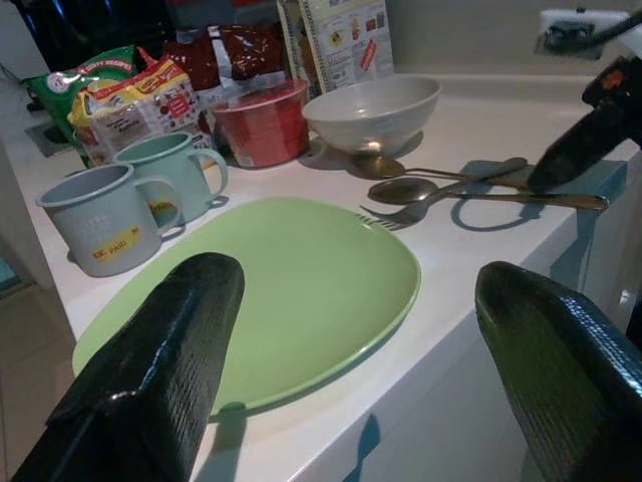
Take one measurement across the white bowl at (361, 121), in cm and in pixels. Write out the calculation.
True size ≈ 12.7 cm
Opposite edges: (316, 131), (434, 106)
Size in the image = √((434 − 316)² + (131 − 106)²) = 121 px
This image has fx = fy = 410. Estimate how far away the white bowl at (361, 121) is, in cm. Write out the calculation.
Depth = focal length × true size / size in the image = 410 × 12.7 / 121 = 43.0 cm
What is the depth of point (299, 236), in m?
0.353
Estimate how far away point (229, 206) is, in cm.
44.3
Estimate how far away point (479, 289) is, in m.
0.100
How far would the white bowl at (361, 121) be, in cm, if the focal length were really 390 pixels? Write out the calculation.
Depth = focal length × true size / size in the image = 390 × 12.7 / 121 = 40.9 cm
